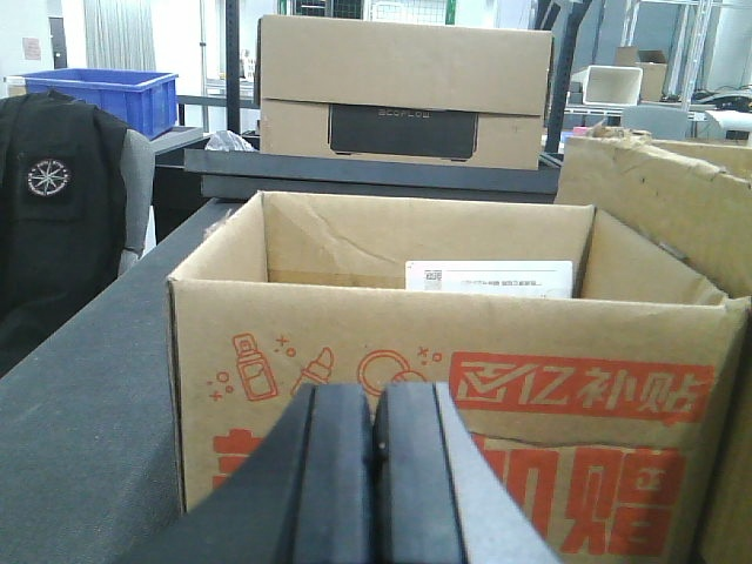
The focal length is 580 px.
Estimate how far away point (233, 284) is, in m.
0.202
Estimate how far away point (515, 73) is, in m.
0.920
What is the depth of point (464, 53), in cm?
90.9
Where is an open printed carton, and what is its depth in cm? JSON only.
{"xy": [470, 341], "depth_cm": 20.6}
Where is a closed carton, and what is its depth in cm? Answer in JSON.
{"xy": [405, 71], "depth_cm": 91.1}
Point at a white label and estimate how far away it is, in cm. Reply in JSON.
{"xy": [488, 279], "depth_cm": 34.3}
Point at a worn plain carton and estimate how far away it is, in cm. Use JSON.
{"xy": [658, 200], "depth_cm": 28.4}
